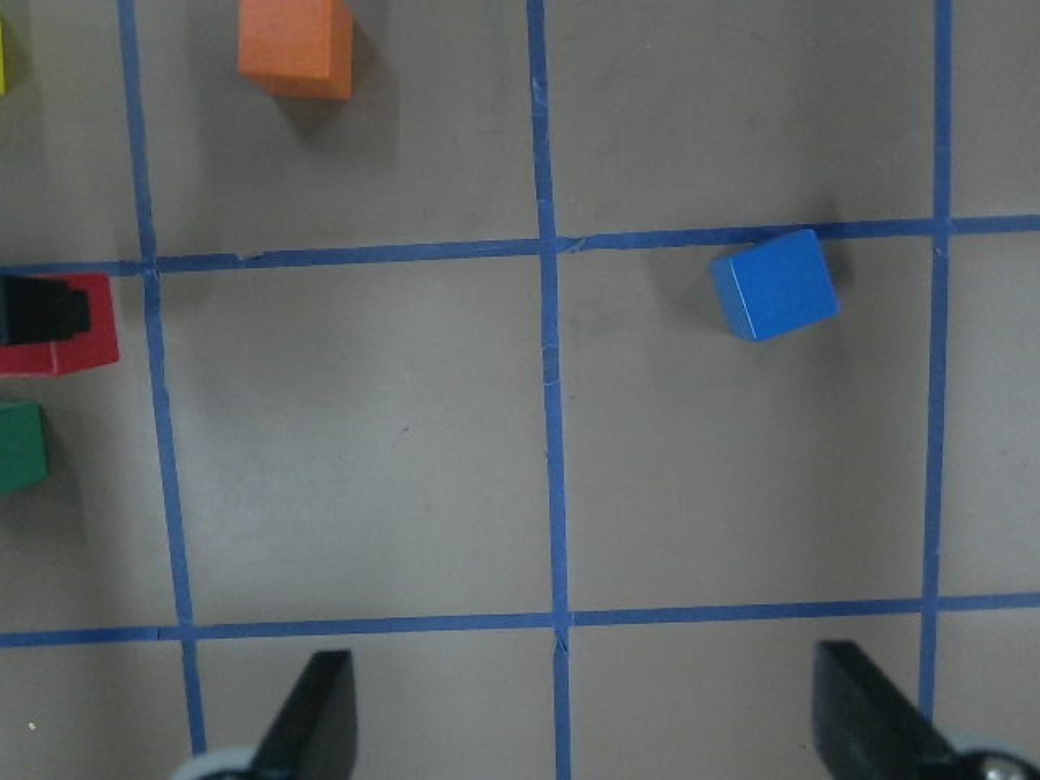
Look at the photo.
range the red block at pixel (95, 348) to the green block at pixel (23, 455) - 4.6 in
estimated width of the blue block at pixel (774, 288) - 2.4 in
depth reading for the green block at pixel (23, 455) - 18.0 in
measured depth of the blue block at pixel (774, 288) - 16.2 in
